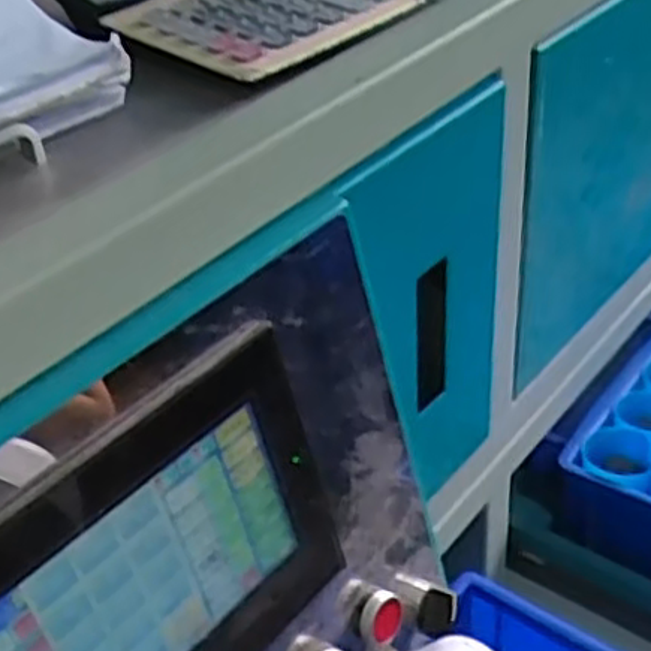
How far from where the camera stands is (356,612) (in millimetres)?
493

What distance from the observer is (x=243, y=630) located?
424 millimetres

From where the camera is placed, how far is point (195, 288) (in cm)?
40.0

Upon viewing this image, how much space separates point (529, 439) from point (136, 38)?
1.527 ft

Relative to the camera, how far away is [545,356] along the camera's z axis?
2.477 ft

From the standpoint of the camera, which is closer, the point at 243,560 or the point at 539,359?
the point at 243,560

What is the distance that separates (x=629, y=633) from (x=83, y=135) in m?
0.684

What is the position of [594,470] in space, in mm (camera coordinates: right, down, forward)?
(232, 125, 811)

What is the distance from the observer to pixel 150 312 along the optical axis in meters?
0.389

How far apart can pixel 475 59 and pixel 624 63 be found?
206mm

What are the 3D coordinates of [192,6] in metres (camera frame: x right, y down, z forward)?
(-0.074, -0.177, 0.509)

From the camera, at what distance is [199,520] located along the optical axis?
398 mm

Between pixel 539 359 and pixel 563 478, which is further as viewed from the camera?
pixel 563 478

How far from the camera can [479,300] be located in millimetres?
642

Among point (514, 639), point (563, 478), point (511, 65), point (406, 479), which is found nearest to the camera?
point (406, 479)

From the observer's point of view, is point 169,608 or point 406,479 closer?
point 169,608

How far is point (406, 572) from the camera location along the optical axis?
21.14 inches

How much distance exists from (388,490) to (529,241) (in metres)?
0.259

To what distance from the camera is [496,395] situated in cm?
71.6

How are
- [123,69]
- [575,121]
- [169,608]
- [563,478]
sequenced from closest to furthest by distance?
[169,608]
[123,69]
[575,121]
[563,478]

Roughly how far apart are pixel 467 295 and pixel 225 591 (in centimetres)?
28.7

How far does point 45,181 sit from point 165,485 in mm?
148

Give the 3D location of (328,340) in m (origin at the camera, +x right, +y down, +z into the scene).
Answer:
(0.001, 0.007, 0.451)
